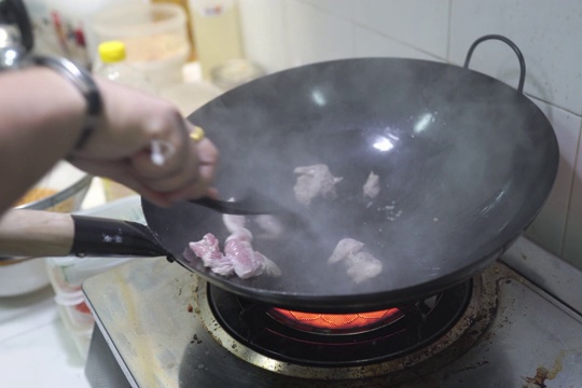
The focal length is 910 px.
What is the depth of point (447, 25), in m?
0.863
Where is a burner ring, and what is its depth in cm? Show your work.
Location: (418, 357)
Edges: (220, 344), (487, 327)
Size in pixels = √((487 - 220)² + (344 - 327)²) = 268 px
True size ≈ 21.7 cm
Depth = focal length × true size / size in pixels = 910 × 21.7 / 268 = 73.7 cm
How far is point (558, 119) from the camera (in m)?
0.792
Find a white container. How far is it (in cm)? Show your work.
Location: (77, 319)
Edges: (68, 294), (85, 358)
Size in pixels = √((85 - 68)² + (358 - 294)²) = 66 px
True size ≈ 6.3 cm
Depth = focal length × true size / size in pixels = 910 × 6.3 / 66 = 86.9 cm
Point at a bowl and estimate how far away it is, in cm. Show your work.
Location: (57, 190)
Edges: (14, 207), (92, 176)
Size in pixels = √((92 - 14)² + (207 - 176)²) = 84 px
True size ≈ 8.7 cm
Depth = focal length × true size / size in pixels = 910 × 8.7 / 84 = 94.2 cm
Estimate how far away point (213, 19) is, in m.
1.226
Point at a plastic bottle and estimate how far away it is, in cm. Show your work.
Location: (120, 67)
Edges: (98, 49), (155, 93)
Size in pixels = √((155 - 98)² + (93 - 49)²) = 72 px
True size ≈ 8.4 cm
Depth = focal length × true size / size in pixels = 910 × 8.4 / 72 = 106.2 cm
